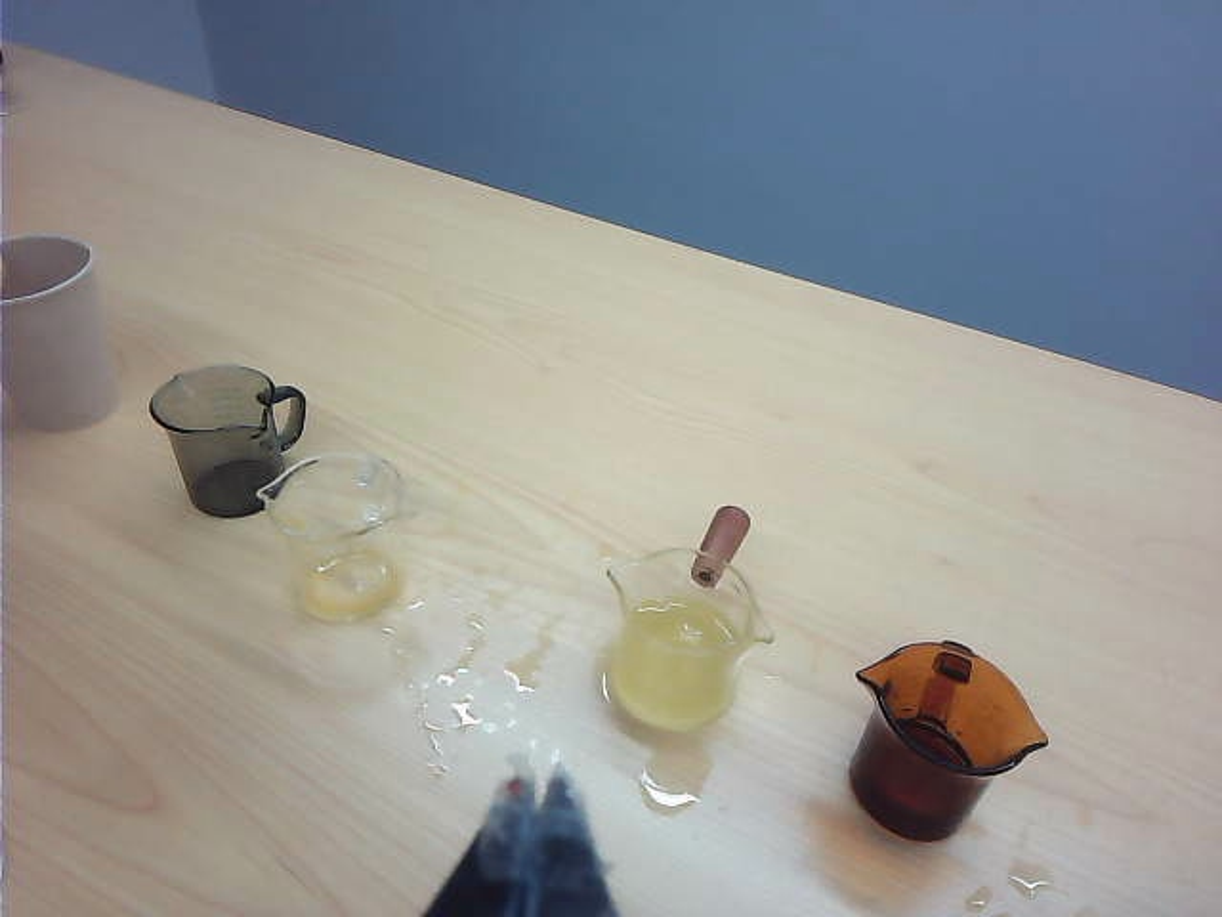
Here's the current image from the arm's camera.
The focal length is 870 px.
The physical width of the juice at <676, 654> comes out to 5.5 cm.
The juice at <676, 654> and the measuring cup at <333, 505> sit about 21.9 cm from each other.
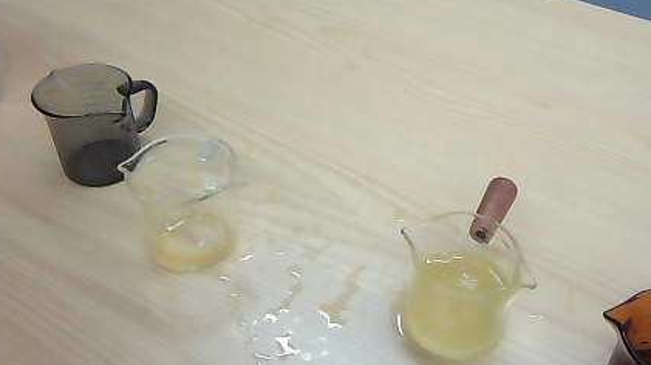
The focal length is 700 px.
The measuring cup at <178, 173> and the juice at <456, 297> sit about 22.0 cm from each other.
